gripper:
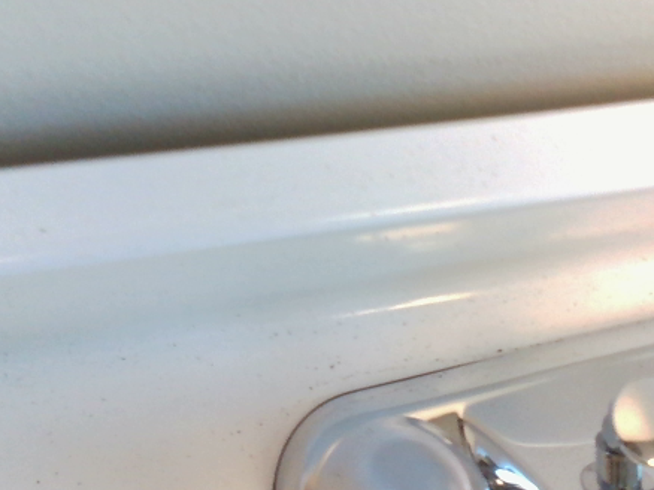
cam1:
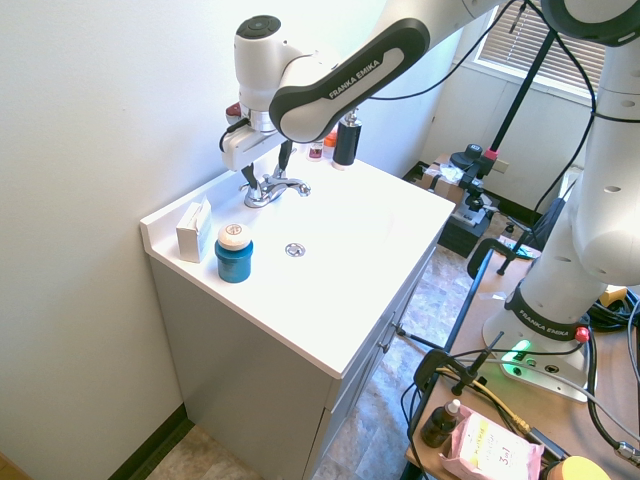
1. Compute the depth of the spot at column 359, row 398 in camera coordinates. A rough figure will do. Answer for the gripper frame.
24 cm
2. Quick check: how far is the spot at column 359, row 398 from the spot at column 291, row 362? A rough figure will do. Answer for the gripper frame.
2 cm
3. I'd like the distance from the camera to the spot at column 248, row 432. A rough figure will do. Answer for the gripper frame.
23 cm
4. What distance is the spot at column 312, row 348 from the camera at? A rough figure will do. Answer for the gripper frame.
23 cm
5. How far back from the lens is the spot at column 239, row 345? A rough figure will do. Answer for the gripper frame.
23 cm
